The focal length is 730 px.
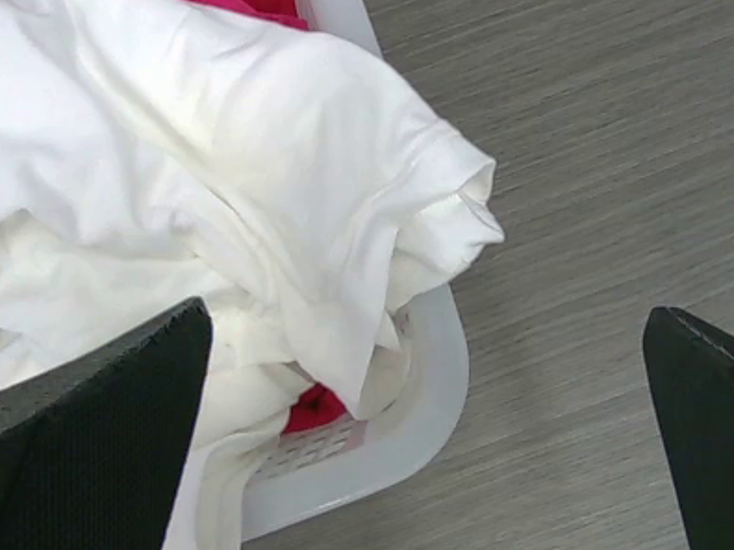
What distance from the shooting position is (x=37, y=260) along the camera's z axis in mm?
226

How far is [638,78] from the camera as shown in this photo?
330 mm

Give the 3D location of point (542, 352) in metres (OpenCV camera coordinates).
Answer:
(0.078, 0.034, 0.318)

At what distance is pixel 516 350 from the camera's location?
321mm

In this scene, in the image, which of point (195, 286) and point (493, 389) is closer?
point (195, 286)

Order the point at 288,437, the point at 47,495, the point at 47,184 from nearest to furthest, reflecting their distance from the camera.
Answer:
1. the point at 47,495
2. the point at 47,184
3. the point at 288,437

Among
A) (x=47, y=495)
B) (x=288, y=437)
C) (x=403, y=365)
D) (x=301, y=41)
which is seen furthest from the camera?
(x=288, y=437)

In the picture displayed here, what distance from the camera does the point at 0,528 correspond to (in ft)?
0.279

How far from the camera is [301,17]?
0.289 meters

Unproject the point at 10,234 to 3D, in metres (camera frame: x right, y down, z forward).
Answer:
(-0.104, -0.012, 0.226)

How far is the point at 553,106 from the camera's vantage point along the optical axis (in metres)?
0.336

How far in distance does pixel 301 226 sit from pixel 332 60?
0.054 meters

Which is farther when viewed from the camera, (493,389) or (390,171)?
(493,389)

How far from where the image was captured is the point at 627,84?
1.084 feet

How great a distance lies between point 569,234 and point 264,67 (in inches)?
6.45

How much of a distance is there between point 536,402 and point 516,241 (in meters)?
0.073

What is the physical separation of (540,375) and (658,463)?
0.062 meters

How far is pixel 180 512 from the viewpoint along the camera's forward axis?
0.672 ft

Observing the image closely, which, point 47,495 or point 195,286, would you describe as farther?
point 195,286

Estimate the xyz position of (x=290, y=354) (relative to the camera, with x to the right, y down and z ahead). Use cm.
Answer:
(-2.6, 2.7, 25.4)

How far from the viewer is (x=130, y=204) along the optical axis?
216 millimetres

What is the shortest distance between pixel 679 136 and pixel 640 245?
2.20 inches

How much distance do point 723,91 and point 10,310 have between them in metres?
0.303
